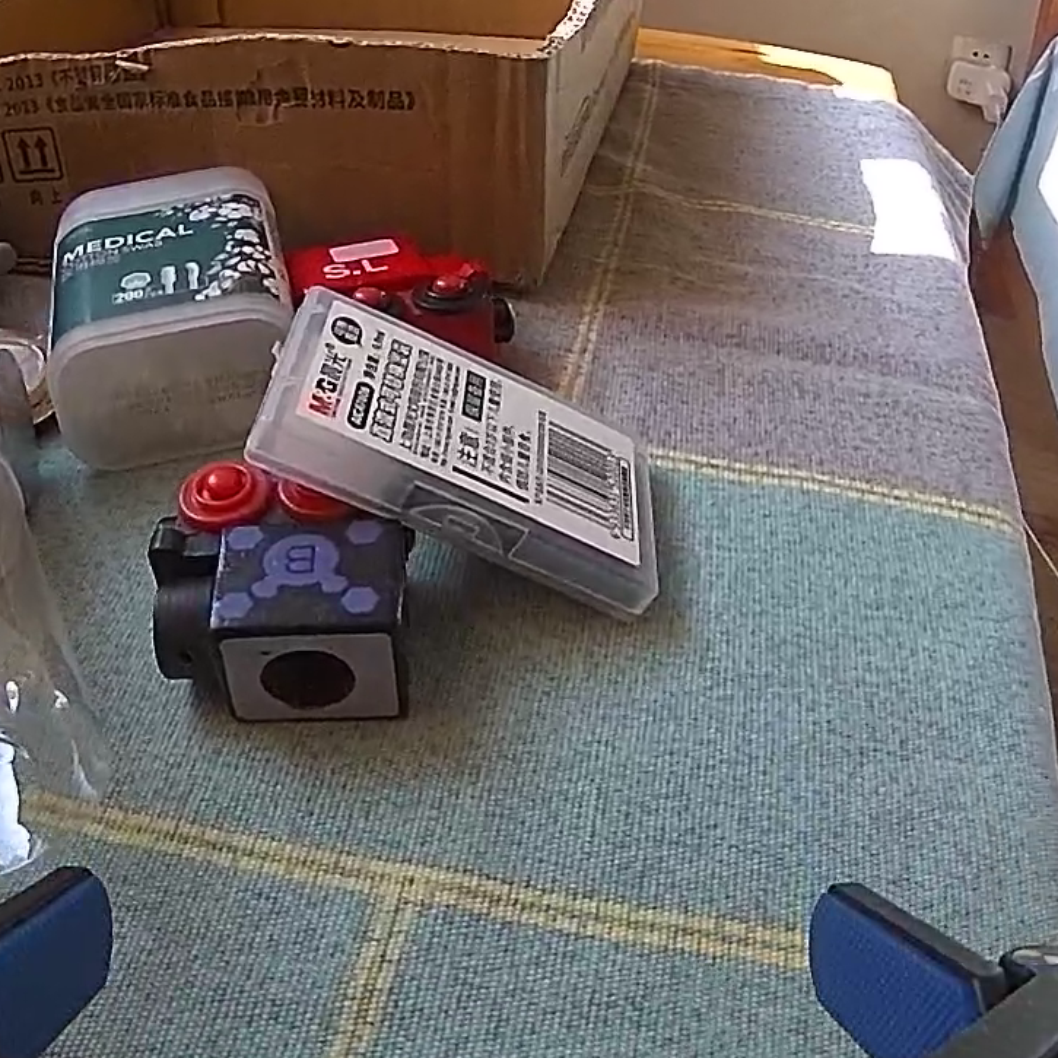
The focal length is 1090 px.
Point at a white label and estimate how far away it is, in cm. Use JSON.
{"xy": [431, 406], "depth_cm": 22.5}
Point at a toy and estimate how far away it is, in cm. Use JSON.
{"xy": [277, 590], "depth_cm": 19.8}
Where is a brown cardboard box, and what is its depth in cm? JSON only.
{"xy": [423, 76], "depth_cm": 26.8}
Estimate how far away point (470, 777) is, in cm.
20.3
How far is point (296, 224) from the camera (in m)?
0.312
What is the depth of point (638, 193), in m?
0.372
